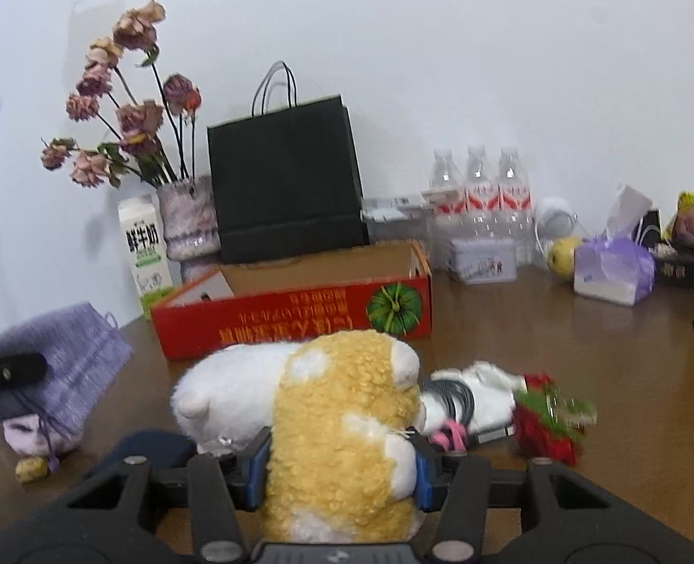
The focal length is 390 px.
What's the depth of the surface at [181, 341] in this frame? Reply in plain English.
Answer: 436 millimetres, roughly.
Depth to the surface at [107, 132], please. Reply in plain English.
Answer: Its depth is about 769 millimetres.
Depth-wise, the surface at [344, 215] or the surface at [648, 451]: which comes first? Reply in plain English.
Answer: The surface at [648, 451] is nearer the lens.
What's nearer the camera in this picture, the surface at [450, 264] or the surface at [547, 382]? Reply in plain English.
Answer: Closer: the surface at [547, 382]
how far apart the surface at [450, 264] and the surface at [580, 345]
Reply in plain English.
Answer: Close to 333 millimetres.
How far do you reckon the surface at [181, 341] is from the surface at [648, 451]? Reply in plain English.
Answer: Best guess: 471 millimetres.
